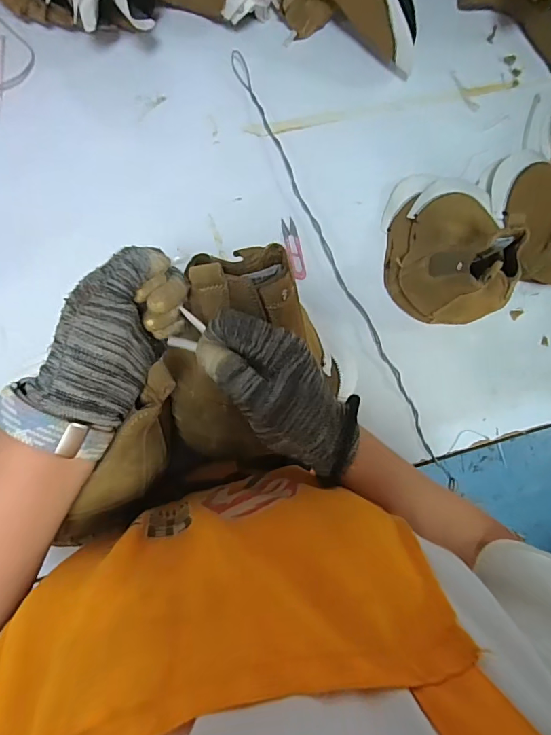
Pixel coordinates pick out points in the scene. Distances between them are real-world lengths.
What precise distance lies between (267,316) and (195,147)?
0.512 metres

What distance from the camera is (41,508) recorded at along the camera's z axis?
0.937ft

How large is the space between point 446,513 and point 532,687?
0.161 m

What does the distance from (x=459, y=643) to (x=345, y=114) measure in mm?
779

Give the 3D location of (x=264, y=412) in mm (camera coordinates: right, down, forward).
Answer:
(-7, 29, 281)

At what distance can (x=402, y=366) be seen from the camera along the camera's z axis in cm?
68.5

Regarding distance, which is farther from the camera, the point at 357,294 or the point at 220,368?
the point at 357,294

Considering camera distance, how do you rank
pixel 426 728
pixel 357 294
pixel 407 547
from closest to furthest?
pixel 426 728, pixel 407 547, pixel 357 294

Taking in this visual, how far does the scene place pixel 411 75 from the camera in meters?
0.782

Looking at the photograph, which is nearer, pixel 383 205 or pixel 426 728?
pixel 426 728

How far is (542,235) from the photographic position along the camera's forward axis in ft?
2.276

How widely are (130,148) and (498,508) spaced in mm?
1587

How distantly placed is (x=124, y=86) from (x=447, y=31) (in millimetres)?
588

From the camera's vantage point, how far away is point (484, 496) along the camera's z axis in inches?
61.83

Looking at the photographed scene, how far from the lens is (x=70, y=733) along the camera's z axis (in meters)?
0.173

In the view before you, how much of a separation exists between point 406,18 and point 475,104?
0.653ft

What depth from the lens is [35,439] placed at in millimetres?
274

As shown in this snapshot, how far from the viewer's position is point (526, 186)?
710 mm

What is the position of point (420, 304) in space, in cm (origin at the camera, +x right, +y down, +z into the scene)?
(21.4, -9.3, 65.5)

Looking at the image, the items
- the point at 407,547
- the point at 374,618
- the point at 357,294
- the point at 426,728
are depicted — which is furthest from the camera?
the point at 357,294

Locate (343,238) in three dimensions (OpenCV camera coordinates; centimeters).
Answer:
(10.9, -20.7, 70.8)

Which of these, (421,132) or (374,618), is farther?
(421,132)

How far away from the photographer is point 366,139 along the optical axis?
2.439 feet
